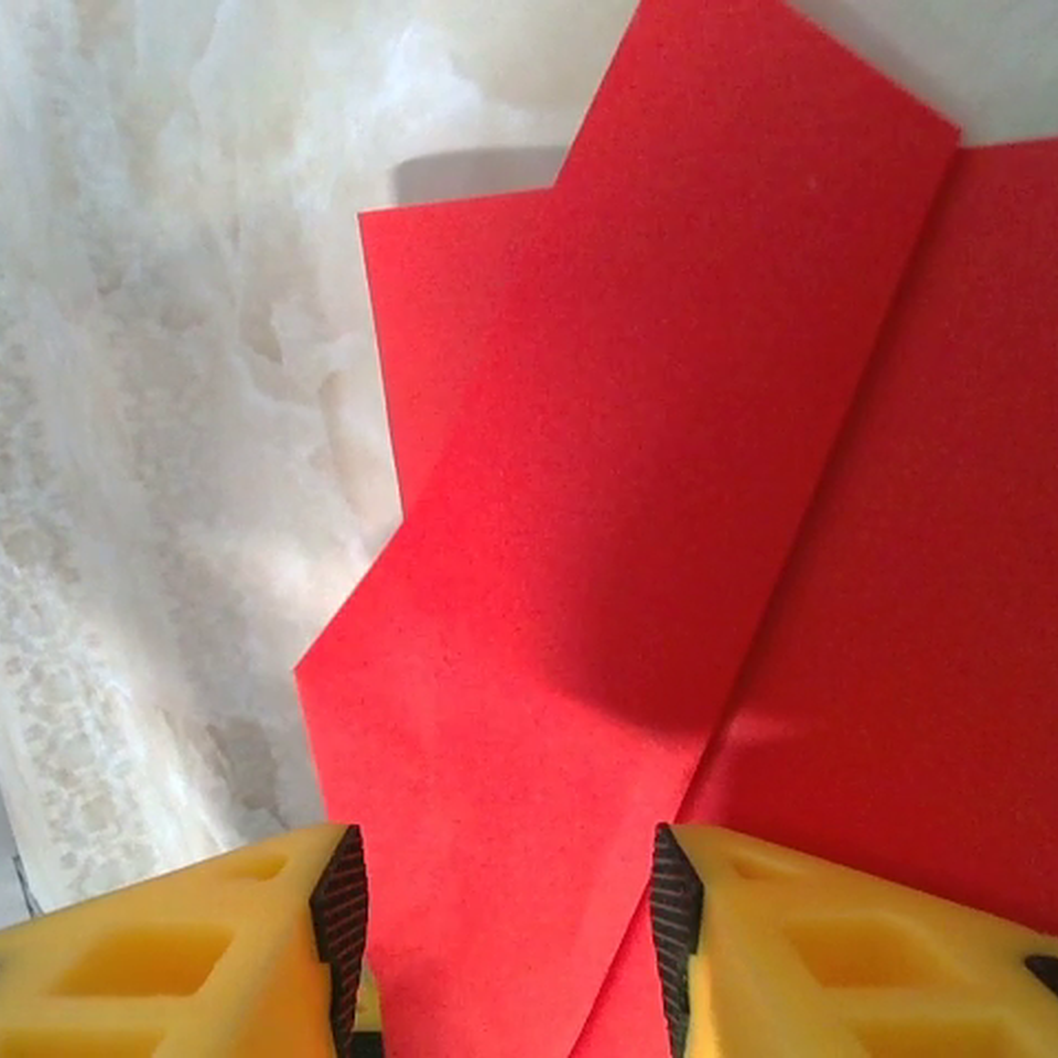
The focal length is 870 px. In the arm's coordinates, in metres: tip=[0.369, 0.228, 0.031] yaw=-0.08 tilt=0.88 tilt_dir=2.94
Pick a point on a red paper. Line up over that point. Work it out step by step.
Red paper: at (545, 633)
Going straight down, the gripper lands at: (612, 805)
Error right in the picture ≈ -0.011 m
Error up in the picture ≈ 0.019 m
Picture right, in the arm's axes = (cos(yaw), sin(yaw)) = (cos(-0.08), sin(-0.08)) = (0.997, -0.080)
Picture up, in the arm's axes = (-sin(yaw), cos(yaw)) = (0.080, 0.997)
Move = error right × picture right + error up × picture up = -0.011 × (0.997, -0.080) + 0.019 × (0.080, 0.997) = (-0.009, 0.020) m
New position = tip + move = (0.369, 0.228) + (-0.009, 0.020) = (0.360, 0.248) m
Distance to move = √((-0.009)² + 0.020²) = 0.022 m
Lined up before moving (within 0.02 m)? 0.022 ≥ 0.02, so no
